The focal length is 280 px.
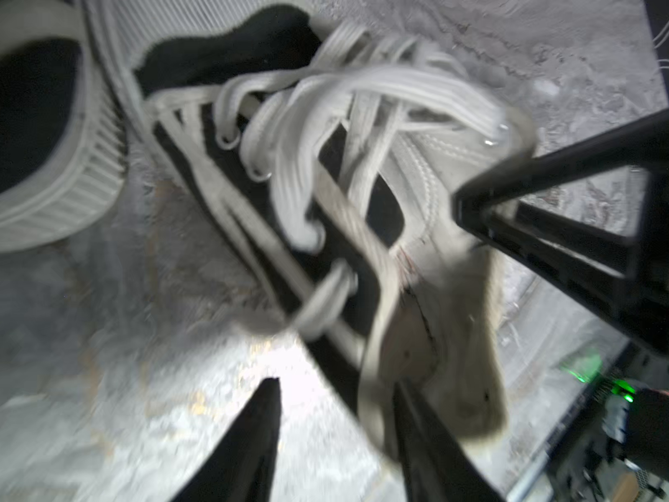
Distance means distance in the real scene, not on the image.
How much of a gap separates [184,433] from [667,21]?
565 mm

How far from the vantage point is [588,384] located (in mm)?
255

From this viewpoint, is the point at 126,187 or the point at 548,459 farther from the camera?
the point at 548,459

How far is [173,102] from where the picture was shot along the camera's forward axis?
0.109 meters

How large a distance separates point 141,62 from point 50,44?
0.031 m

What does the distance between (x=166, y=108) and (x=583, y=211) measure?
31.8cm

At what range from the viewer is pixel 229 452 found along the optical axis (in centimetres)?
6.7

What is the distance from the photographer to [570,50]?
9.13 inches

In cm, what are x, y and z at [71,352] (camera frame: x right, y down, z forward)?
(-10.8, 3.9, 11.9)

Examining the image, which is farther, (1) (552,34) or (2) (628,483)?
(2) (628,483)

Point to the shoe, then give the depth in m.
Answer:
(429,183), 0.121 m

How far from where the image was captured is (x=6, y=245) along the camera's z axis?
11.0 cm

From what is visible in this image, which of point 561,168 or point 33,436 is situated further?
point 33,436

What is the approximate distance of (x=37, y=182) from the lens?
0.107 meters

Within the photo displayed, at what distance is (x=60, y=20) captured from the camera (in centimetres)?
10.6

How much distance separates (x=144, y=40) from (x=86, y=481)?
0.569ft

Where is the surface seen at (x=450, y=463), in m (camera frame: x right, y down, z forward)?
(0.025, 0.043, 0.062)

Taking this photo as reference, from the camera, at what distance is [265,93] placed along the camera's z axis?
0.104 meters
